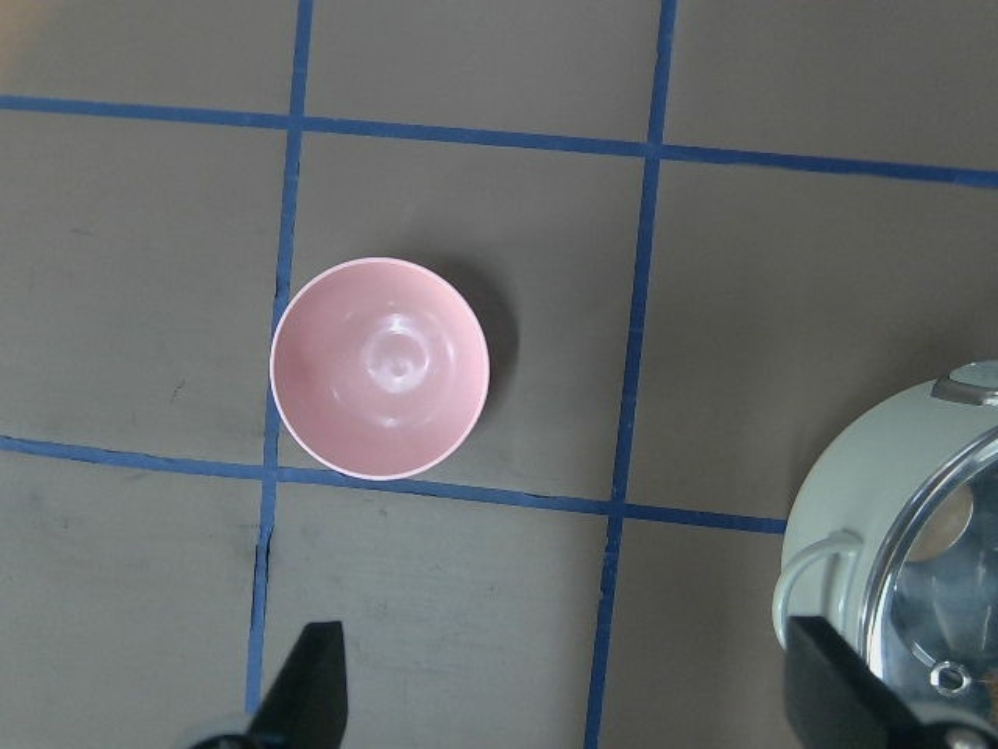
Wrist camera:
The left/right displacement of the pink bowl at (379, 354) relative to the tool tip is 10 cm to the left.
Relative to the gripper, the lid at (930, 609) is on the right.
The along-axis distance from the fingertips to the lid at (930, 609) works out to 26 cm.
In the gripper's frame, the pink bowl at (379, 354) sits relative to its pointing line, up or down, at 4 cm up.
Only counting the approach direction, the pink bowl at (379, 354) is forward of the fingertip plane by 33 cm.
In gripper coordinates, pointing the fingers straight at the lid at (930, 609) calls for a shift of 25 cm to the right and 11 cm down.
